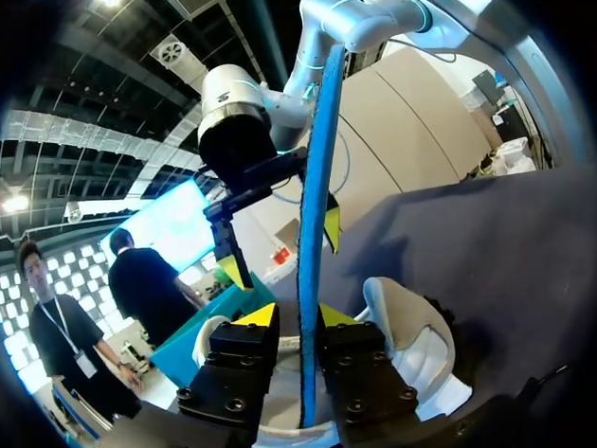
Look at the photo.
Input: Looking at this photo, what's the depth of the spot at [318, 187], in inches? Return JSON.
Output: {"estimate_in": 2.6}
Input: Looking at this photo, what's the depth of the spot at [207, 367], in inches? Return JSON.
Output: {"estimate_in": 2.2}
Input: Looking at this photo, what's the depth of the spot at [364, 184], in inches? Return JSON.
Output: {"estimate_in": 80.9}
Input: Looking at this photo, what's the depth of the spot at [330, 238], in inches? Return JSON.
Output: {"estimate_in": 6.7}
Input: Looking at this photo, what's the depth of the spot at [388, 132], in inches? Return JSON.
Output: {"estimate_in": 75.3}
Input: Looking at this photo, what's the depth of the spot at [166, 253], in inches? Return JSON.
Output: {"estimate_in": 50.6}
